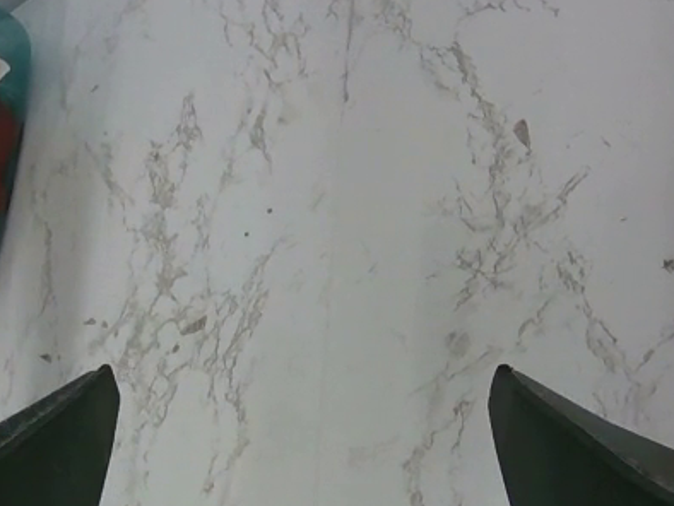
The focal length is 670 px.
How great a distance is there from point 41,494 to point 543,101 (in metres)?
0.29

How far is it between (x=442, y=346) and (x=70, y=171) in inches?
16.49

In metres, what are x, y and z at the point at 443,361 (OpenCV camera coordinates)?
(0.051, 0.052, 0.320)

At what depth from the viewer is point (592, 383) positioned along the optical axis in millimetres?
276

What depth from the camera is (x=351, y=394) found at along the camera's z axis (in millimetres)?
348

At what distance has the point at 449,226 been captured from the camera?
0.34 metres

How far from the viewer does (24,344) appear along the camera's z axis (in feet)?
1.88

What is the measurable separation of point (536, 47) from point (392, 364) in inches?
6.78

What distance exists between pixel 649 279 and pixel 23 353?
19.93 inches

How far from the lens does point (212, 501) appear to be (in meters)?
0.39

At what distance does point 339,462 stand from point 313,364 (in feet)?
0.18

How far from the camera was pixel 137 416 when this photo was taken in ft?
1.48

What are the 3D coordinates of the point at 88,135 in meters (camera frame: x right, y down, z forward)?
(-0.224, -0.105, 0.598)

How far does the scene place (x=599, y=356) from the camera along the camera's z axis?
10.92 inches

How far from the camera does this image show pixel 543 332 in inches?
11.61

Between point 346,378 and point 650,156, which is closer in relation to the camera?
point 650,156

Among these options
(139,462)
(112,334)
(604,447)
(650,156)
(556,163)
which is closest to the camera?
(604,447)

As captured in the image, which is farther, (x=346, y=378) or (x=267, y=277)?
(x=267, y=277)

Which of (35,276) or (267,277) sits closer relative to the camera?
(267,277)

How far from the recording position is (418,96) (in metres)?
0.38

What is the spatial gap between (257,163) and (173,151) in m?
0.10

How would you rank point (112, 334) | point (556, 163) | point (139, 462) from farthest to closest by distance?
point (112, 334), point (139, 462), point (556, 163)

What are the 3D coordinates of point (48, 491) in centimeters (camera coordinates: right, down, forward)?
(-4.8, 4.0, 10.7)
